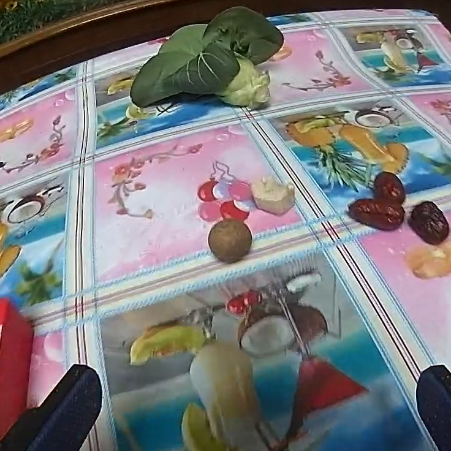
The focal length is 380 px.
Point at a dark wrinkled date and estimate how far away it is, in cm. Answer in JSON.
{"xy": [380, 215], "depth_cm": 19.5}
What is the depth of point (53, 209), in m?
0.234
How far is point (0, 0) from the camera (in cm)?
69.1
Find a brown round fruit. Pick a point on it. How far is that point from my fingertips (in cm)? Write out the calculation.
Where the fingertips would meet: pixel (258, 356), depth ≈ 13.1 cm
Brown round fruit: pixel (231, 239), depth ≈ 18.2 cm
Ahead = object depth − fingertip depth = 18.2 − 13.1 = 5.1 cm
Right of the fingertips ≈ -1.3 cm
Down from the fingertips ≈ -4.4 cm
Total distance = √(ahead² + right² + down²) = √(5.1² + (-1.3)² + (-4.4)²) = 6.9 cm
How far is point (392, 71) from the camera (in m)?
0.353
